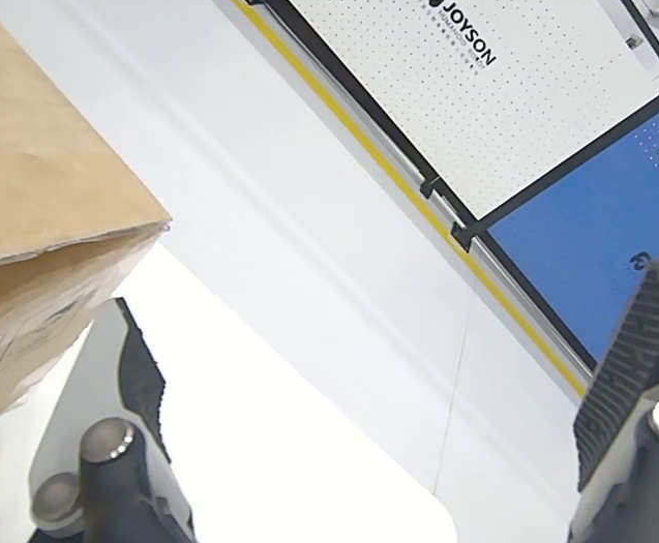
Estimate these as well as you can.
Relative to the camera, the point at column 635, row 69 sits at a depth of 5ft.
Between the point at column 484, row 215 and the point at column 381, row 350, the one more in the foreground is the point at column 381, row 350.
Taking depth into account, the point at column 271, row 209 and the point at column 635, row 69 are 4ft apart.
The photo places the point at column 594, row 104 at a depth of 5ft.
